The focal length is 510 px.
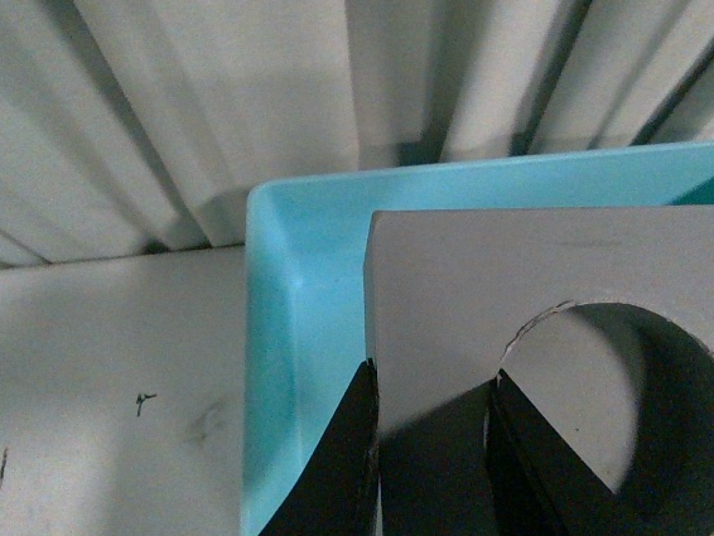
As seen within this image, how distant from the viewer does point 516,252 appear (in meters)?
0.101

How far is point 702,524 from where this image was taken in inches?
3.70

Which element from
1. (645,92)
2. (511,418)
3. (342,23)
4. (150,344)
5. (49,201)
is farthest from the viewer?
(150,344)

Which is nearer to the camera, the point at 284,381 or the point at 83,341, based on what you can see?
the point at 284,381

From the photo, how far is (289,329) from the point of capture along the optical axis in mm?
329

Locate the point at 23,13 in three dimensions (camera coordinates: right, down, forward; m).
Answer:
(-0.134, -0.102, 0.204)

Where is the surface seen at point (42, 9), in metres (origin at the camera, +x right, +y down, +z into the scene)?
(-0.126, -0.104, 0.204)

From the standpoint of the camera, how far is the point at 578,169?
0.298 m

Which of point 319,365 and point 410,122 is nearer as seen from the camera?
point 410,122

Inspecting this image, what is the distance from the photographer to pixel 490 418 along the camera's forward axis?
0.086 meters

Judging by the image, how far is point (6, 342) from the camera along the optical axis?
1.157 feet

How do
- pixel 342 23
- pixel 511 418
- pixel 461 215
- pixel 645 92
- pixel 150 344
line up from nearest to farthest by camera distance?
pixel 511 418 → pixel 461 215 → pixel 342 23 → pixel 645 92 → pixel 150 344

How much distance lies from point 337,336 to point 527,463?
270mm

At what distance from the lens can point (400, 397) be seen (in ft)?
0.304

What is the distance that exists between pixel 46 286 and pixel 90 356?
0.238 ft

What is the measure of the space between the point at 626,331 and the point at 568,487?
0.180ft

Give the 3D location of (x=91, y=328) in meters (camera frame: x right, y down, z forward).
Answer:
(-0.185, 0.042, 0.355)

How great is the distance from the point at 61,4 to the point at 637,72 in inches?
10.79

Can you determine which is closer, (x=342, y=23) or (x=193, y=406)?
(x=342, y=23)

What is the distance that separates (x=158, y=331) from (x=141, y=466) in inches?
3.50

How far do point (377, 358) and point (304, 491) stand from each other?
0.033 meters

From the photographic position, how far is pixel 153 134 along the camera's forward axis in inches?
10.24

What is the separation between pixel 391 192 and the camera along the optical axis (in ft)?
0.979
